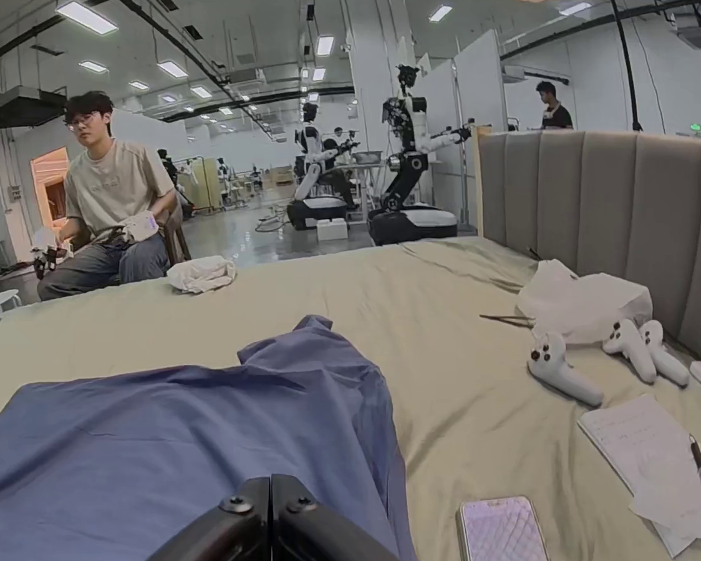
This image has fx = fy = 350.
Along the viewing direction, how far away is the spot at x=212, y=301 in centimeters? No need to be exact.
80 centimetres
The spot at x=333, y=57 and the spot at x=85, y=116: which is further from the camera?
the spot at x=333, y=57
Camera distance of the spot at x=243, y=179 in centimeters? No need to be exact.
633 centimetres
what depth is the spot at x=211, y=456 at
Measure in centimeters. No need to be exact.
33 centimetres
